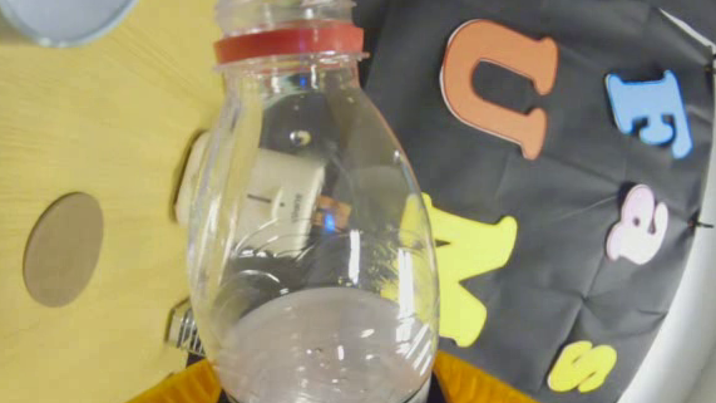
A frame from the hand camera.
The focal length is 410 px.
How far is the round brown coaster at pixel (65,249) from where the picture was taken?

Roughly 29.4 cm.

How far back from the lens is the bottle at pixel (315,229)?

Roughly 8.1 cm.

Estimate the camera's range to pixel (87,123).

Roughly 28.2 cm.

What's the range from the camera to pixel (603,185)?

Roughly 93.5 cm.

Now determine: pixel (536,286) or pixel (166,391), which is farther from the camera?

Pixel (536,286).

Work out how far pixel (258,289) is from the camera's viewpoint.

Roughly 8.3 cm.

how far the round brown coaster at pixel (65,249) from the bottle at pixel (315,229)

Roughly 32.9 cm.

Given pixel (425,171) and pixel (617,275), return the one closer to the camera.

Pixel (425,171).

